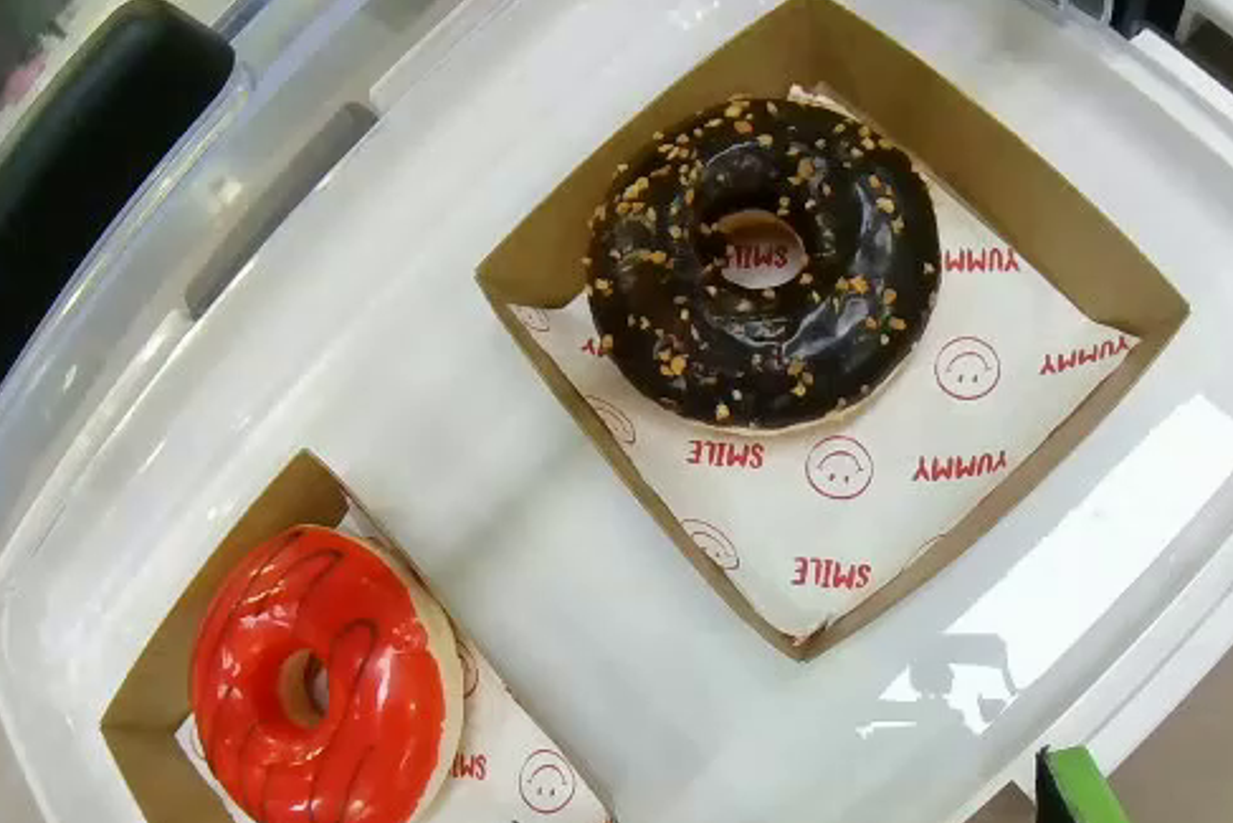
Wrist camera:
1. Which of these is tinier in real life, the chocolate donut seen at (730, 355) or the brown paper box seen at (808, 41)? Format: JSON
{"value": "chocolate donut"}
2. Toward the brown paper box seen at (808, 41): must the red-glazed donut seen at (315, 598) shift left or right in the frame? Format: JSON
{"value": "right"}
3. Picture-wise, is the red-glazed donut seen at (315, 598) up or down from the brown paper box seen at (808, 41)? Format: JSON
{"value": "down"}
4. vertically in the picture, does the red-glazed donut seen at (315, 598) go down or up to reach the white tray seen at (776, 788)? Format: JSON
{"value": "down"}
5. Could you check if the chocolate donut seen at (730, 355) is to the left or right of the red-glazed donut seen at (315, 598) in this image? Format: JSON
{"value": "right"}
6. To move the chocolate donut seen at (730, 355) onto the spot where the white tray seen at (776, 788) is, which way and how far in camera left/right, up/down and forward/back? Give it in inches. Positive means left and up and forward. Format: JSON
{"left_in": -0.5, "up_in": -4.4, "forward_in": 0.5}
